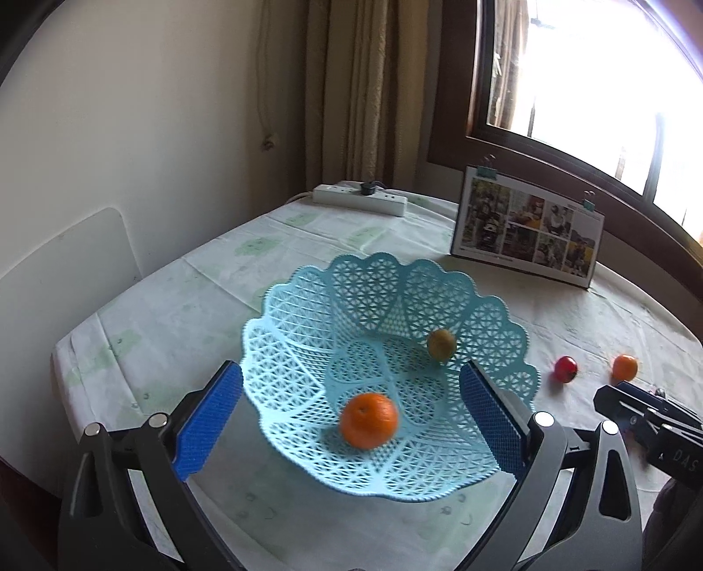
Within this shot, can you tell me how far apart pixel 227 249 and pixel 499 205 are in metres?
0.412

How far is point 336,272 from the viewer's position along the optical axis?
253 millimetres

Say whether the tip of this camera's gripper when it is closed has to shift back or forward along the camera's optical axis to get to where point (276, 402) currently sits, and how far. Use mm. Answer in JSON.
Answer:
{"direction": "forward", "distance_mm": 28}

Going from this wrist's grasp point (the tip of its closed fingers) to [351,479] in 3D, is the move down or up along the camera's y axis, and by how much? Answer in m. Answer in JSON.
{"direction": "down", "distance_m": 0.067}

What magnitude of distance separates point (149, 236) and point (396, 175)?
712 millimetres

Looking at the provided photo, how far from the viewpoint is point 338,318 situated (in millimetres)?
250

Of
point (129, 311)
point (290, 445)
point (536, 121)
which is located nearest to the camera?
point (290, 445)

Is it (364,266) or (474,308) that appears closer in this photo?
(474,308)

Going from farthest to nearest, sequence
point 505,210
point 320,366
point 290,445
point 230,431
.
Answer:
point 505,210, point 320,366, point 230,431, point 290,445

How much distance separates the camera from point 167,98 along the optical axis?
15.51 inches

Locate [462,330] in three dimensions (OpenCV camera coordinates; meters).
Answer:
(0.105, 0.040, 0.233)

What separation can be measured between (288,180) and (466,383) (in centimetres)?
87.6

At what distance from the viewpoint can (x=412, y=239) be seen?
1.390 ft

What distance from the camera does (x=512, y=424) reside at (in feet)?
0.208

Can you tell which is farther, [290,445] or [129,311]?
[129,311]

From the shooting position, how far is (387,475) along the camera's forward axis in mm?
129

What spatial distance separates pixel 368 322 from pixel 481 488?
7.10 inches

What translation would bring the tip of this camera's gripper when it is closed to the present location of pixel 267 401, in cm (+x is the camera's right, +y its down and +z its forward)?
(-5.0, 3.6, 2.0)

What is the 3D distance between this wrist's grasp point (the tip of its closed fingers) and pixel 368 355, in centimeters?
10.4

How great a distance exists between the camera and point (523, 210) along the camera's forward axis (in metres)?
0.344

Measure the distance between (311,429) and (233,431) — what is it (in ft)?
0.203

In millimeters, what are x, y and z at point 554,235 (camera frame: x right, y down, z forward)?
(337, -85, 342)

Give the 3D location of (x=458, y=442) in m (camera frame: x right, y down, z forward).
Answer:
(0.075, 0.106, 0.151)

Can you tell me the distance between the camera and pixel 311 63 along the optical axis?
0.602 metres

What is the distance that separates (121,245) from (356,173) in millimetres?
679

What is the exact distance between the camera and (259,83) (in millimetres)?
573

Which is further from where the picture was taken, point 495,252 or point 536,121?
point 536,121
